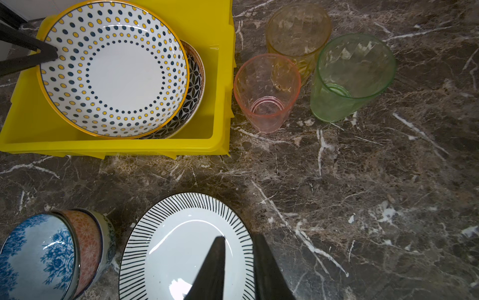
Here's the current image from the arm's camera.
### If the robot's leftward approach in the camera view was meant to end in line with the green cup, which error did it make, stopped short or overshot?
A: overshot
B: stopped short
A

### Which way should the gripper move sideways to bump into the green cup, left or right, from the camera's view?
A: right
B: left
A

### Which way, left or right, should the robot turn its wrist to bring the blue bowl at pixel x=42, y=269 to the middle of the picture?
A: left
B: right
A

### Counting pixel columns from the left edge, does the blue bowl at pixel x=42, y=269 come before the middle column?
A: yes
B: no
A

### Say the dotted plate at pixel x=115, y=82 is blown leftward. Does it drift toward the edge or the middle of the image?
A: the middle
B: the edge
B

